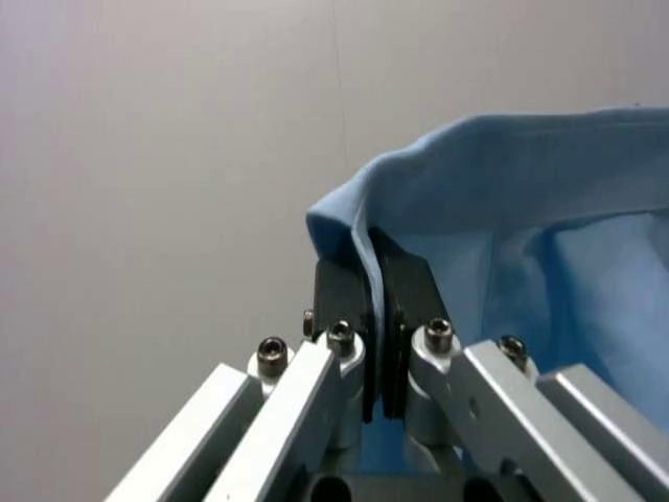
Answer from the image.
How much is the distance from the surface at (x=127, y=152) to the surface at (x=79, y=26)? Tell me briefly.
Roughly 26.4 cm.
Camera-to-surface at (x=240, y=159) range? Tell me briefly.
Maybe 72.6 cm.
What's the camera depth reading for the surface at (x=147, y=321)? Answer in a sentence.
The depth is 64.3 cm.
